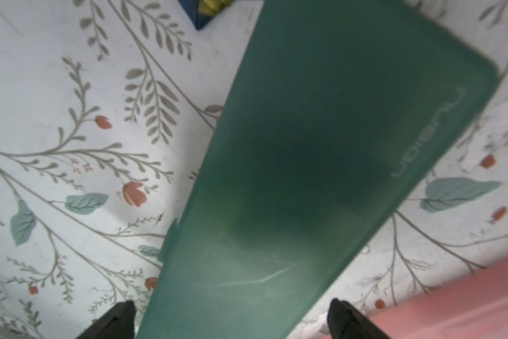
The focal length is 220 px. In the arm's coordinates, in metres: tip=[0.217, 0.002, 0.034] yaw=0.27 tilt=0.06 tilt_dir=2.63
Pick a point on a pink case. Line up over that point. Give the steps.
Pink case: pixel (481, 330)
Where the gripper would land: (238, 310)
Error right in the picture ≈ 0.123 m
Error up in the picture ≈ -0.021 m
Picture right, in the arm's axes = (cos(yaw), sin(yaw)) = (cos(0.27), sin(0.27)) = (0.964, 0.267)
Picture up, in the arm's axes = (-sin(yaw), cos(yaw)) = (-0.267, 0.964)
Move = error right × picture right + error up × picture up = 0.123 × (0.964, 0.267) + (-0.021) × (-0.267, 0.964) = (0.124, 0.013) m
New position = tip + move = (0.217, 0.002) + (0.124, 0.013) = (0.341, 0.015) m
Distance to move = √(0.124² + 0.013²) = 0.125 m
Lined up before moving (within 0.02 m)? 0.125 ≥ 0.02, so no
